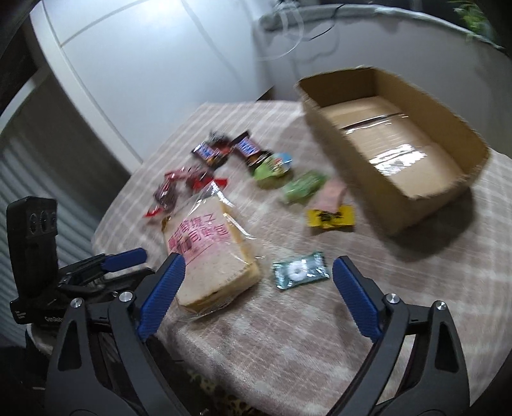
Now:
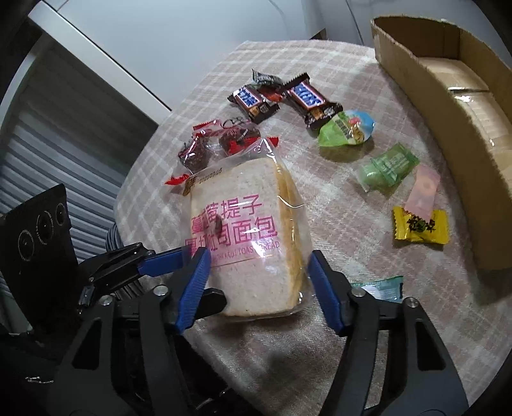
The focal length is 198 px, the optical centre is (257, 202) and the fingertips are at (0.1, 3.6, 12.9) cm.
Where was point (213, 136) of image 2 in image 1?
[181, 180]
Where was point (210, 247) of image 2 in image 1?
[183, 251]
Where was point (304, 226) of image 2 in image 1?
[246, 231]
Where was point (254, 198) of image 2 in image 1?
[211, 215]
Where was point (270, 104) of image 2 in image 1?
[221, 156]
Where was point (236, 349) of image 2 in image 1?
[207, 332]
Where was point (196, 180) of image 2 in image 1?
[170, 217]
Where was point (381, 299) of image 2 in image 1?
[308, 270]
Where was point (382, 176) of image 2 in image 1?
[297, 192]
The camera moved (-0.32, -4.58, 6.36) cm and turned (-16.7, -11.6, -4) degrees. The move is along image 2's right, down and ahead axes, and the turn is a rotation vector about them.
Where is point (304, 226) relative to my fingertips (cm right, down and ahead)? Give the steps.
In image 1: (246, 231)
Lens distortion: small
With the camera's turn undone = (246, 231) rotated by (16.7, 11.6, 4) degrees = (287, 173)
Parallax in y = 173 − 226 = -53 px
Pixels from centre = 173 − 202 = -29 px
Depth = (focal length × move down − pixels from centre × move ahead) / parallax = (198 × (-4.58) − (-29) × 6.36) / (-53) = (-906.84 − (-184.44)) / (-53) = -722.4 / (-53) = 13.6 cm
Right of the camera = (x − centre x) × depth / focal length = (304 − 257) × 13.6 / 198 = 3.2 cm
Down from the camera = (y − centre y) × depth / focal length = (226 − 202) × 13.6 / 198 = 1.6 cm
From the fingertips = (right, down, depth) − fingertips = (3.2, 1.6, 13.6) − (0.1, 3.6, 12.9) = (3.1, -2.0, 0.7) cm
Between the fingers? maybe
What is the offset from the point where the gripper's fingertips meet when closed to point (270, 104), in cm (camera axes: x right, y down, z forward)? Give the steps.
In image 1: (221, 156)
Lens distortion: too large to triangulate
Depth ≈ 19.8 cm
Right of the camera ≈ 1.4 cm
Down from the camera ≈ -10.7 cm
From the fingertips = (right, down, depth) − fingertips = (1.4, -10.7, 19.8) − (0.1, 3.6, 12.9) = (1.3, -14.3, 6.9) cm
Between the fingers? no
